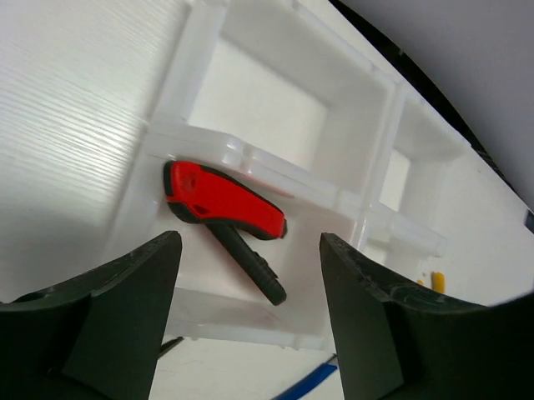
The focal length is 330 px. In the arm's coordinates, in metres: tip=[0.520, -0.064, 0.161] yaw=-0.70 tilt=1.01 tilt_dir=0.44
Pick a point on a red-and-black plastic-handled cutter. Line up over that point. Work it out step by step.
Red-and-black plastic-handled cutter: at (204, 196)
Where the gripper would land: (182, 226)
Error right in the picture ≈ 0.012 m
Error up in the picture ≈ 0.020 m
Picture right, in the arm's axes = (cos(yaw), sin(yaw)) = (cos(-0.70), sin(-0.70)) = (0.765, -0.644)
Picture up, in the arm's axes = (-sin(yaw), cos(yaw)) = (0.644, 0.765)
Move = error right × picture right + error up × picture up = 0.012 × (0.765, -0.644) + 0.020 × (0.644, 0.765) = (0.022, 0.008) m
Target = tip + move = (0.520, -0.064) + (0.022, 0.008) = (0.542, -0.056) m
Length of the move = √(0.022² + 0.008²) = 0.023 m
Lined up to begin with (within 0.02 m)? 0.023 ≥ 0.02, so no
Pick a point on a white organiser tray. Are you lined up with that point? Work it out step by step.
White organiser tray: at (269, 100)
Where the gripper would land: (182, 226)
Error right in the picture ≈ 0.103 m
Error up in the picture ≈ 0.114 m
Picture right, in the arm's axes = (cos(yaw), sin(yaw)) = (cos(-0.70), sin(-0.70)) = (0.765, -0.644)
Picture up, in the arm's axes = (-sin(yaw), cos(yaw)) = (0.644, 0.765)
Move = error right × picture right + error up × picture up = 0.103 × (0.765, -0.644) + 0.114 × (0.644, 0.765) = (0.152, 0.021) m
Target = tip + move = (0.520, -0.064) + (0.152, 0.021) = (0.672, -0.043) m
Length of the move = √(0.152² + 0.021²) = 0.153 m
Lined up (within 0.02 m)? 0.153 ≥ 0.02, so no
